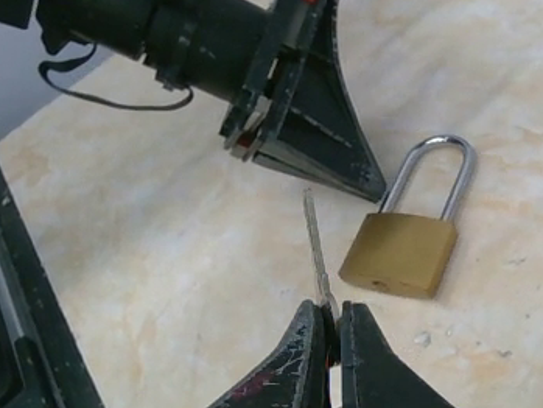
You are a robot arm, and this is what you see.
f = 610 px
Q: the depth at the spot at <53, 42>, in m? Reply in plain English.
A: The spot at <53, 42> sits 0.346 m from the camera.
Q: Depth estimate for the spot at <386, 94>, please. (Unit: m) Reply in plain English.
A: The camera is separated from the spot at <386, 94> by 0.444 m.
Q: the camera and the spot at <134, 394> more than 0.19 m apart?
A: yes
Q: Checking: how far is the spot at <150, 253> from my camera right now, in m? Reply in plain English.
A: The camera is separated from the spot at <150, 253> by 0.451 m.
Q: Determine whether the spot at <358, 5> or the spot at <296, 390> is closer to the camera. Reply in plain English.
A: The spot at <358, 5> and the spot at <296, 390> differ in depth, and the closer of them is the spot at <296, 390>.
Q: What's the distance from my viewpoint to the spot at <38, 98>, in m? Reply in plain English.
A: The distance between the lens and the spot at <38, 98> is 0.744 m.
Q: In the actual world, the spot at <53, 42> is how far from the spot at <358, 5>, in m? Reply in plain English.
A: Measured in 3D, the distance from the spot at <53, 42> to the spot at <358, 5> is 0.285 m.
